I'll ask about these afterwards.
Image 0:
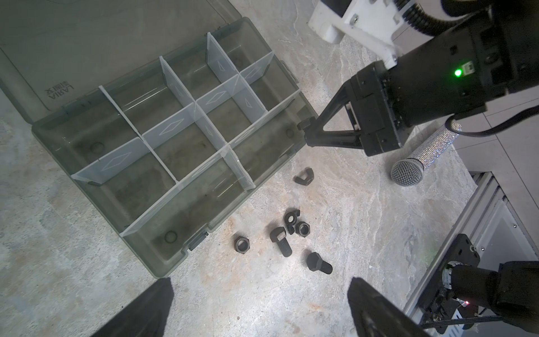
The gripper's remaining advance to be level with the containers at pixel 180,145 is two hundred three millimetres.
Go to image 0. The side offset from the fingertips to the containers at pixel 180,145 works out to one hundred thirteen millimetres left.
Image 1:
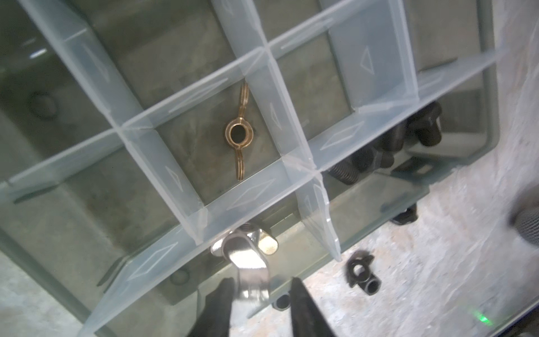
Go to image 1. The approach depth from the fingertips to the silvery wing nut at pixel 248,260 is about thirty millimetres.
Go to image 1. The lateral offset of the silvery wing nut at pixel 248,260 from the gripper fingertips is eight millimetres left.
